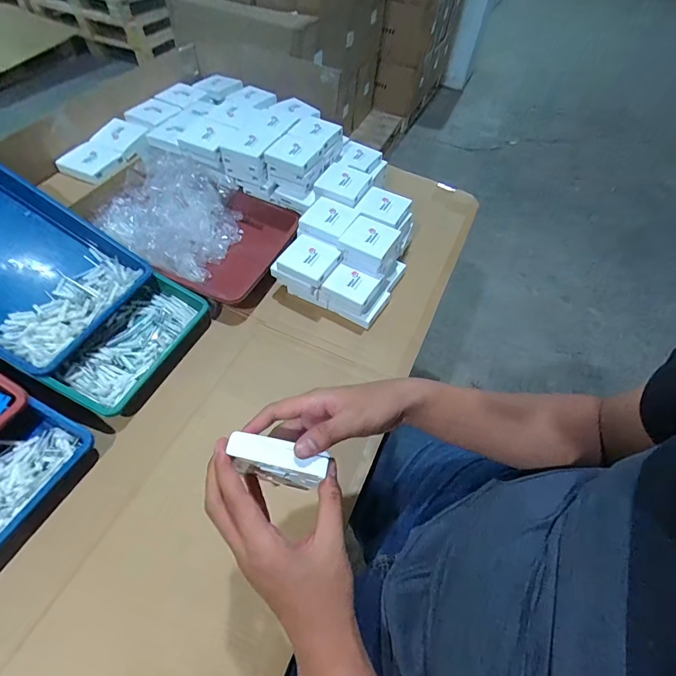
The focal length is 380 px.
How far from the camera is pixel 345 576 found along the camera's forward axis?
0.30 metres

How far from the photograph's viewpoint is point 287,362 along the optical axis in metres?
0.65

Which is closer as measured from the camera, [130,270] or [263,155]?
[130,270]

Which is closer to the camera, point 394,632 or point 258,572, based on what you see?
point 258,572

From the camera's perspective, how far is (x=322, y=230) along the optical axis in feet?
2.26

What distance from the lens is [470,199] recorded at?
94.5 centimetres

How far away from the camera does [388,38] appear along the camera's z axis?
1.75 m

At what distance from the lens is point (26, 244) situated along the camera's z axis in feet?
1.98

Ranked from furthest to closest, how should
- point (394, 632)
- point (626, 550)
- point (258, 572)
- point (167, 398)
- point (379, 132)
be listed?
point (379, 132) → point (167, 398) → point (394, 632) → point (258, 572) → point (626, 550)

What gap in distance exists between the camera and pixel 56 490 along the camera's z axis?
49.2 cm

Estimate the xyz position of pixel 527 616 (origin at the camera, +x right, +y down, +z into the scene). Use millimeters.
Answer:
(133, 196, 270)

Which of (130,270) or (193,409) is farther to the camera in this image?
(130,270)

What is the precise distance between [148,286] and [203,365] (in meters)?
0.19

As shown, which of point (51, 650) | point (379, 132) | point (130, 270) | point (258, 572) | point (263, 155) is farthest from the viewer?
point (379, 132)

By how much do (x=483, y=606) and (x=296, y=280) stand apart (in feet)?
1.69

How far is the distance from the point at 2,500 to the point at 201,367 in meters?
0.28

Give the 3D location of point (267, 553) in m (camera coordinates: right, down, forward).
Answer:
(-0.051, 0.157, 0.281)

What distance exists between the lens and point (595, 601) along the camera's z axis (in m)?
0.24

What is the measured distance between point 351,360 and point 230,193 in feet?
1.44

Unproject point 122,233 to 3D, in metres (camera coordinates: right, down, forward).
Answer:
(-0.371, -0.180, 0.662)

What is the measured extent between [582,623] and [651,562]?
0.06m

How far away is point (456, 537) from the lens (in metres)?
0.36

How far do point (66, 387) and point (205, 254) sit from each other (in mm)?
330
